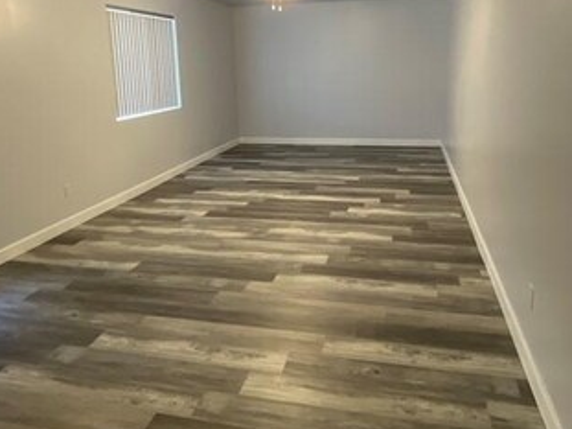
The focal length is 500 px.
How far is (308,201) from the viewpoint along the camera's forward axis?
5.19 meters

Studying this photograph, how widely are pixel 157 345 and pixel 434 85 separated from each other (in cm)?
611

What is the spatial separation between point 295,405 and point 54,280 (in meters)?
2.11

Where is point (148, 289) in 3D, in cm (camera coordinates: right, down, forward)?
(-92, 48, 336)

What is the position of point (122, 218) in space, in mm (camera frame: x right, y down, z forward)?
(-1589, 7, 4828)

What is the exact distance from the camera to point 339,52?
24.9ft

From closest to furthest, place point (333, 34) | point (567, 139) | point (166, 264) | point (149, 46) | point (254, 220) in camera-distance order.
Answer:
1. point (567, 139)
2. point (166, 264)
3. point (254, 220)
4. point (149, 46)
5. point (333, 34)

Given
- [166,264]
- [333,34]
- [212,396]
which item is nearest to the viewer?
[212,396]

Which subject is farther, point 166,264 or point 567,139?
point 166,264

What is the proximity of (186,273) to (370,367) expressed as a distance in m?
1.58

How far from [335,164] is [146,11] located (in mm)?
3091

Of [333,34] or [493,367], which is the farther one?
[333,34]

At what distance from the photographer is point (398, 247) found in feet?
12.9

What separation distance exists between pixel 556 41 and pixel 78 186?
4.10 metres

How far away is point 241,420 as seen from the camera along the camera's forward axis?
7.23ft

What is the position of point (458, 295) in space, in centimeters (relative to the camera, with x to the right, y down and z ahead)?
(107, 48, 315)

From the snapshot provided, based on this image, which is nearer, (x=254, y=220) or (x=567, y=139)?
(x=567, y=139)

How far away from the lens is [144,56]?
5.69 m

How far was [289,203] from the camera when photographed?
5.14 meters

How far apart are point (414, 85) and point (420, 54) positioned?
475mm

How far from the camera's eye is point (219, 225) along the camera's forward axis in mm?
4551

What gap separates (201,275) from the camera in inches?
140

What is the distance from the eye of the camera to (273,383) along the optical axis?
2423 millimetres
